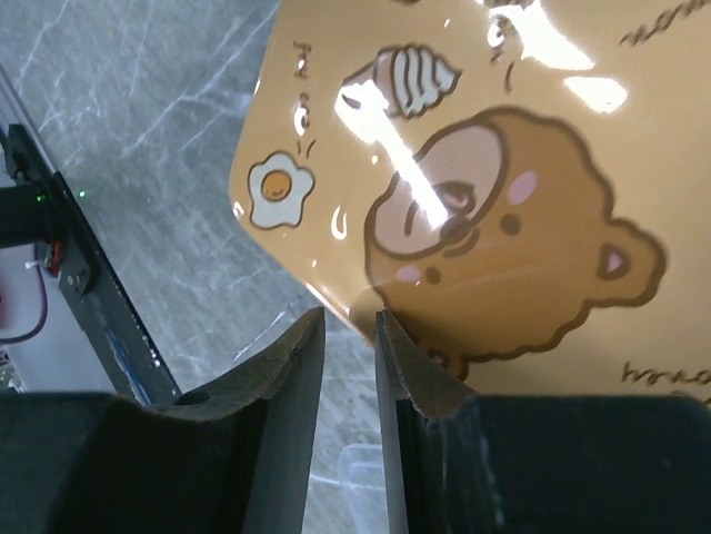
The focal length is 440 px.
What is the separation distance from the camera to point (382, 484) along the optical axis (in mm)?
276

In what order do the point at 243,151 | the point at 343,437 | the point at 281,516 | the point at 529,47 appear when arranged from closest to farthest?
the point at 281,516, the point at 529,47, the point at 243,151, the point at 343,437

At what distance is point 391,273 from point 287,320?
161 millimetres

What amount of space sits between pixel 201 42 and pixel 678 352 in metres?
0.295

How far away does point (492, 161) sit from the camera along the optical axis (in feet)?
0.394

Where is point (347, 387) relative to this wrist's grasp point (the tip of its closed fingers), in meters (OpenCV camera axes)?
(-0.005, 0.058, 0.124)

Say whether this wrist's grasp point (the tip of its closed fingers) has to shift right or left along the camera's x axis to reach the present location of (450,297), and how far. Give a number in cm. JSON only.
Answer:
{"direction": "right", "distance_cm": 3.3}

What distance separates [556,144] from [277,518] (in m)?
0.105

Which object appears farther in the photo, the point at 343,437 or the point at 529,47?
the point at 343,437

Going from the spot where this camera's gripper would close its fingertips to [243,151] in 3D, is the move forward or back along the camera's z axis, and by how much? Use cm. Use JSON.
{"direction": "forward", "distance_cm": 2.5}

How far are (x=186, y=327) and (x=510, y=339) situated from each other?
316 mm

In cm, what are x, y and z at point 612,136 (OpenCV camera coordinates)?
(5.9, -3.0, 10.2)

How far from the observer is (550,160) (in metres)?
0.112

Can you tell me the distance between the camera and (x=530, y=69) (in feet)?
0.360

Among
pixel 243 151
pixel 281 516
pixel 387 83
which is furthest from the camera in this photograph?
pixel 243 151

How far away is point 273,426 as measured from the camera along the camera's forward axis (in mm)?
77

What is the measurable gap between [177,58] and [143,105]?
0.191 ft

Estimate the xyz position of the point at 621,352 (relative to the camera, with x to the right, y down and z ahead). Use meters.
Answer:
(0.067, 0.023, 0.113)

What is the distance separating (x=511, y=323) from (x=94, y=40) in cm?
39.4

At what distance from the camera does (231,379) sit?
87 mm

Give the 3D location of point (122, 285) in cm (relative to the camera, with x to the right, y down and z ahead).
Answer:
(-23.9, 2.0, 42.9)

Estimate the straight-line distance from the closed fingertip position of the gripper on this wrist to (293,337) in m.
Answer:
0.037

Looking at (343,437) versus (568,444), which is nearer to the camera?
(568,444)

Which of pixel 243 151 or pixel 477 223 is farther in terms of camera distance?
pixel 243 151

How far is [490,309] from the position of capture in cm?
13.0

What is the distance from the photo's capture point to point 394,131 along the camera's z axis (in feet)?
0.444

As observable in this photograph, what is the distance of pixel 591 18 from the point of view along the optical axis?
0.100 metres
